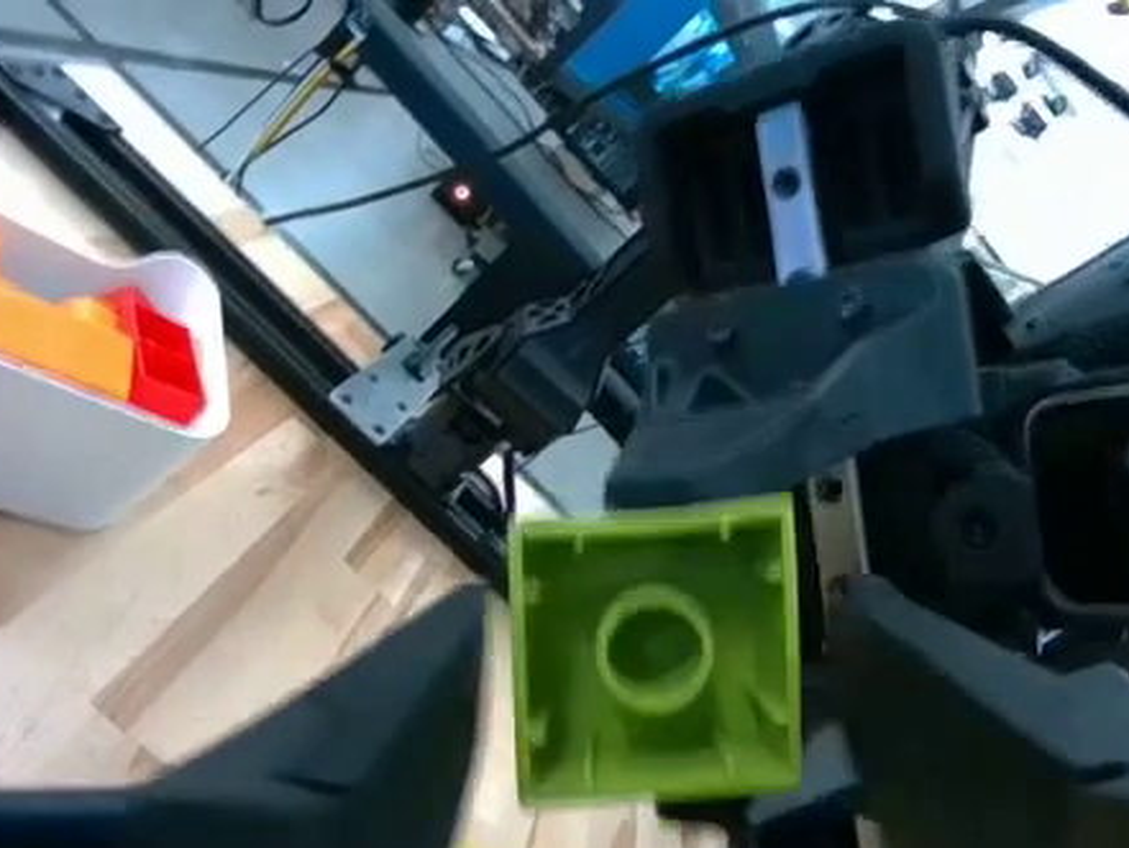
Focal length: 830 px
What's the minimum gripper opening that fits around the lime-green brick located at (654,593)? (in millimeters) 35 millimeters
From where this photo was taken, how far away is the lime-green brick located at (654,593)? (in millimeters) 103 millimeters
